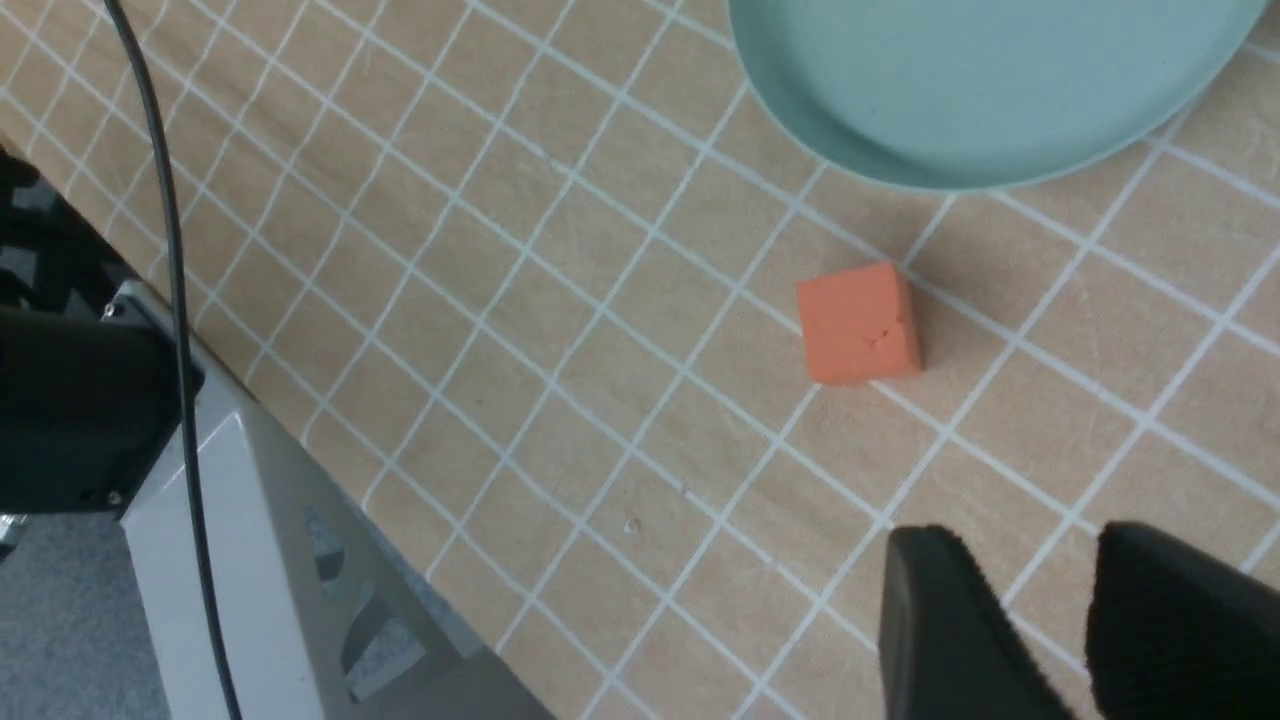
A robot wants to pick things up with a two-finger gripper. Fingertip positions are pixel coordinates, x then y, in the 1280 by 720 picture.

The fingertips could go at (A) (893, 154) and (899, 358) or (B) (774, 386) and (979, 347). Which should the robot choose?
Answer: B

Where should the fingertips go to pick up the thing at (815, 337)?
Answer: [[790, 346], [946, 317]]

